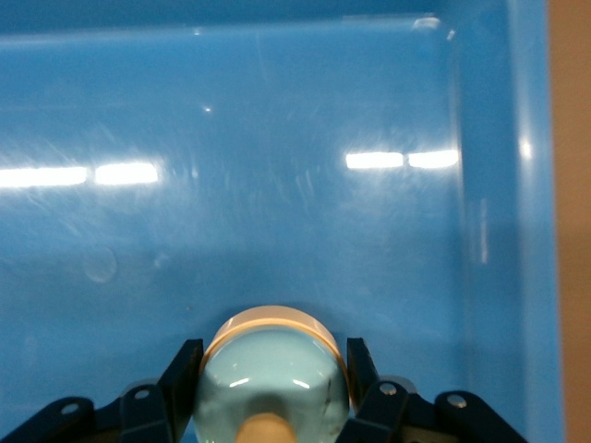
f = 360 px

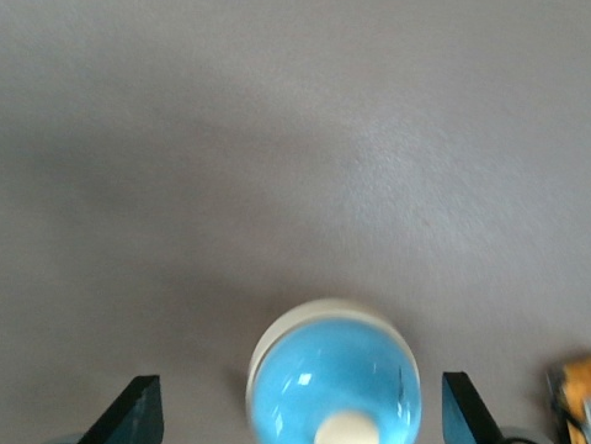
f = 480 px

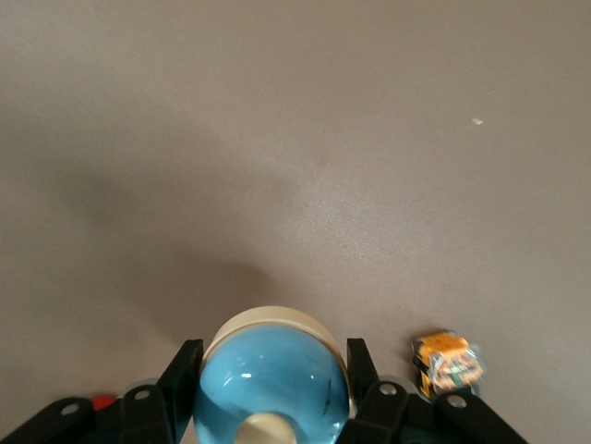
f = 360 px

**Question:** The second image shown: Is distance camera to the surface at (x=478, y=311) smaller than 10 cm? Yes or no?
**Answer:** No

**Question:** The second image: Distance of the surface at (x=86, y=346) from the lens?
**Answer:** It's about 18.0 cm away.

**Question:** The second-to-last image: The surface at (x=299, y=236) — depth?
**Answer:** I'd say 17.6 cm.

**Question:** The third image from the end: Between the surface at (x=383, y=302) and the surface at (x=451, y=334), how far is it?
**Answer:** approx 3.7 cm

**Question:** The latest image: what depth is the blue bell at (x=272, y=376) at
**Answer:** About 11.6 cm from the camera.

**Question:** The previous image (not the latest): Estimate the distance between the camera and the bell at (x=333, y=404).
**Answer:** The bell at (x=333, y=404) sits about 14.6 cm away.

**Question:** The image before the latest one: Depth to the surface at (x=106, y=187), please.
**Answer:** I'd say 17.2 cm.

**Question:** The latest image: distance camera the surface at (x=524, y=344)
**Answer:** Roughly 25.1 cm.

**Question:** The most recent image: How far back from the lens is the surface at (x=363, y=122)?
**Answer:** Maybe 22.1 cm.

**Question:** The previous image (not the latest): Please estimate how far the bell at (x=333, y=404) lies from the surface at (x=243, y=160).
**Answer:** Roughly 8.7 cm.

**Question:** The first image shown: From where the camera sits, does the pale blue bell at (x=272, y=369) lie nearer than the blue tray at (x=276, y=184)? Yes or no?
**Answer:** Yes

